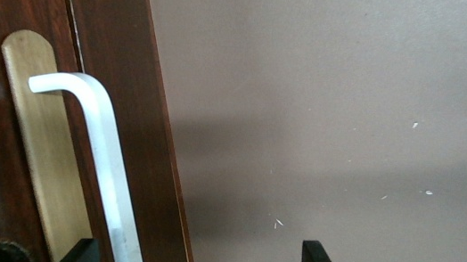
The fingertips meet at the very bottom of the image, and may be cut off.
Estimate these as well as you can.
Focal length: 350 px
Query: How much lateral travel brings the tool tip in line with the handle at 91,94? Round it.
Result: Left by 4 centimeters
